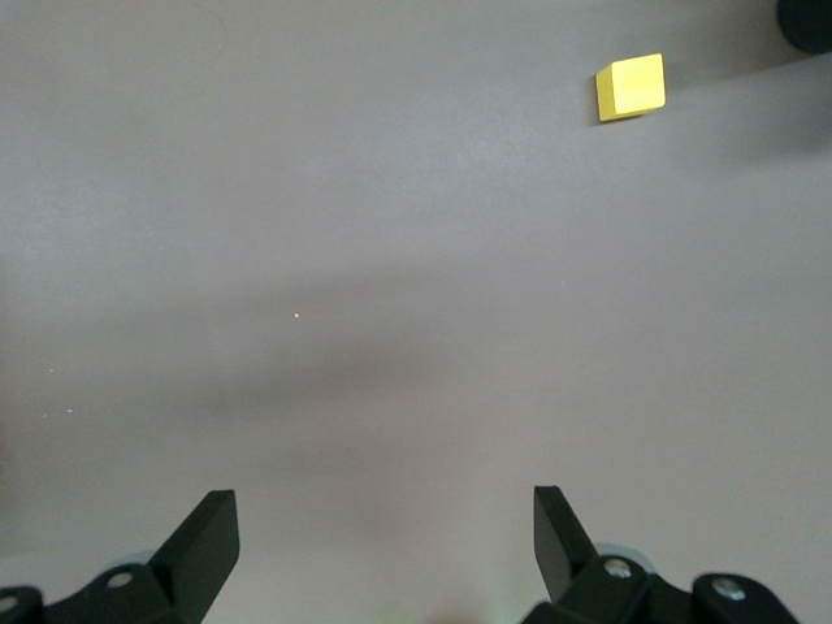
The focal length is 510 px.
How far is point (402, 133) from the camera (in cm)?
54.8
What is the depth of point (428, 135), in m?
0.548
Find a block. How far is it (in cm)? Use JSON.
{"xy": [631, 86], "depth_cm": 49.5}
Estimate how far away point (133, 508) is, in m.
0.647
